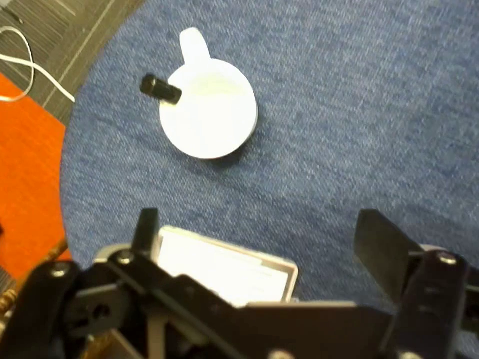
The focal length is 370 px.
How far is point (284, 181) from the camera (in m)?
0.43
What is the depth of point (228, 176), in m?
0.44
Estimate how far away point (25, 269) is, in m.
1.29
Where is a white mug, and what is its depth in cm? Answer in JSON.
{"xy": [209, 120], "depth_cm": 33.2}
